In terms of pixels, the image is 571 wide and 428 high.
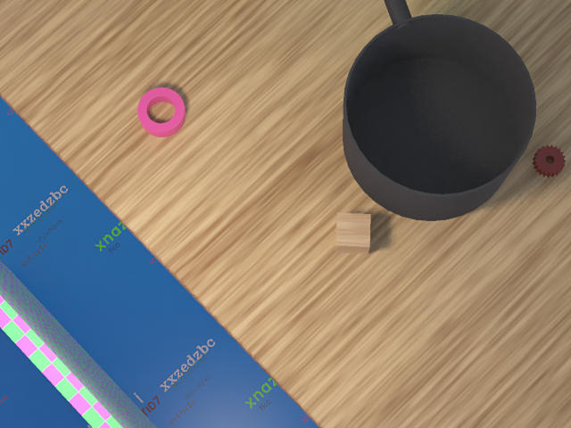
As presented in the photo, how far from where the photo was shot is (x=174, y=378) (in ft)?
7.352

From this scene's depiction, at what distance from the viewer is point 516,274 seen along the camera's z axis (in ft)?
4.564

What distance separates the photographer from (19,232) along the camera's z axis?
2.309 metres

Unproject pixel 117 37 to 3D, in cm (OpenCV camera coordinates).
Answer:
(-19.3, -20.2, 146.4)

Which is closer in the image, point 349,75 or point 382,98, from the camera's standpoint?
point 349,75

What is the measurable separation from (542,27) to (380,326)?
0.397 metres

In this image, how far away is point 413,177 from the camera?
1415 millimetres

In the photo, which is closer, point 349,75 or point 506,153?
point 349,75

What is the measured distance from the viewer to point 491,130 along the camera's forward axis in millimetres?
1427

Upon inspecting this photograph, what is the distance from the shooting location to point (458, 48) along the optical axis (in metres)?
1.411

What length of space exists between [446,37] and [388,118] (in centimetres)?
11.2

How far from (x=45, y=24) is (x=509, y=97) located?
53.5 centimetres

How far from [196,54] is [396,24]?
0.815 ft

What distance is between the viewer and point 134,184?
142.1cm

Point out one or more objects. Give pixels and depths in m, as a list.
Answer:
- cube (352, 233): 1.367 m
- gear (551, 155): 1.410 m

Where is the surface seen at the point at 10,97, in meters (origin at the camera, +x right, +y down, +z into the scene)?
(-0.313, -0.132, 1.447)

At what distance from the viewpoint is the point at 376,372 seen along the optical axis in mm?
1367
